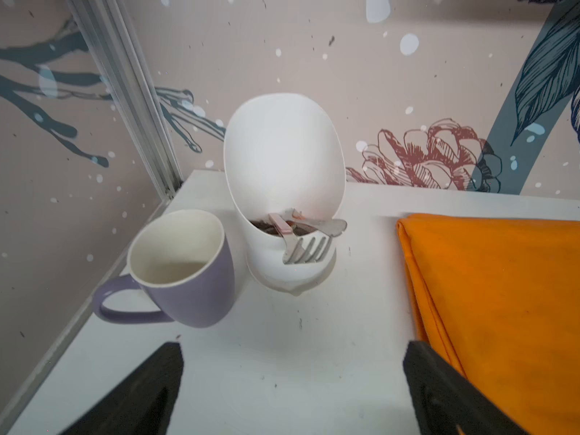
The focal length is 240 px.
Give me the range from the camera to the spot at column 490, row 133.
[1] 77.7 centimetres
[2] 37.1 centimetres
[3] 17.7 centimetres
[2]
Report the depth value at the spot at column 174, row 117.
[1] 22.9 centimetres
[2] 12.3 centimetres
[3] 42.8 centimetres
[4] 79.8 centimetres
[3]
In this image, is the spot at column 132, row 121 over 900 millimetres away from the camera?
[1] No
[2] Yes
[1]
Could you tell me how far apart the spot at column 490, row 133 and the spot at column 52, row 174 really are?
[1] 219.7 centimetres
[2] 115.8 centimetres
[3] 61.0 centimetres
[3]
